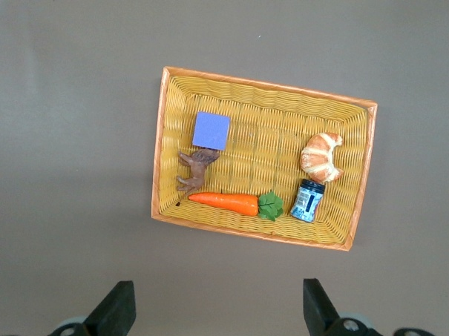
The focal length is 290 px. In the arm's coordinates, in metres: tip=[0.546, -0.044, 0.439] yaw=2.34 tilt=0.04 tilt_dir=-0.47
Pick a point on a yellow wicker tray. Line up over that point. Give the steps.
Yellow wicker tray: pixel (158, 149)
Where the gripper would land: (238, 181)
Gap right in the image: about -0.145 m
Gap up in the image: about 0.068 m
Image right, in the arm's axes = (cos(yaw), sin(yaw)) = (cos(2.34), sin(2.34)) = (-0.696, 0.718)
Image up, in the arm's axes = (-sin(yaw), cos(yaw)) = (-0.718, -0.696)
Move = gap right * image right + gap up * image up = -0.145 * (-0.696, 0.718) + 0.068 * (-0.718, -0.696) = (0.052, -0.151) m
Goal = tip + move = (0.546, -0.044) + (0.052, -0.151) = (0.598, -0.195) m
Length of the move = sqrt(0.052^2 + (-0.151)^2) = 0.160 m
Lined up already (within 0.02 m)? 0.160 >= 0.02, so no
